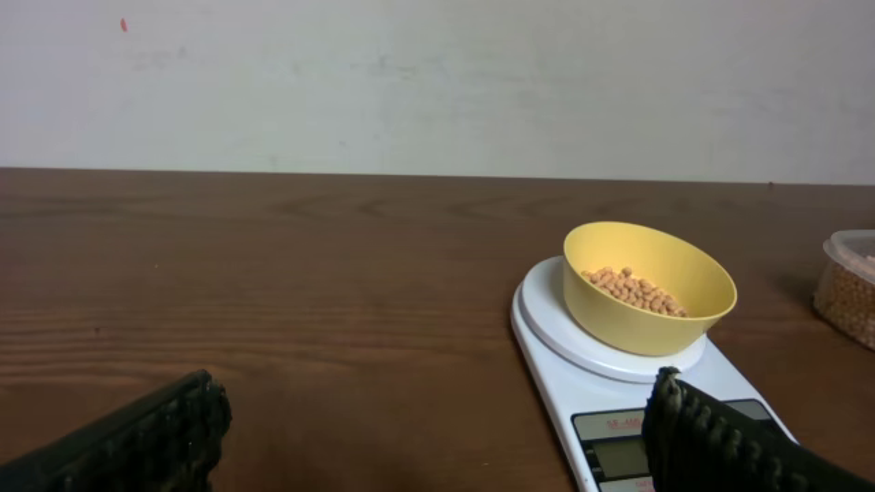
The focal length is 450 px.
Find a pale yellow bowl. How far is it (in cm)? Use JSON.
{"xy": [615, 245], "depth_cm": 36.3}
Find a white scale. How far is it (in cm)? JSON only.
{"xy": [594, 377], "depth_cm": 29.3}
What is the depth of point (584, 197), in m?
0.615
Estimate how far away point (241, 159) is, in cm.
55.8
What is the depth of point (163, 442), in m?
0.074
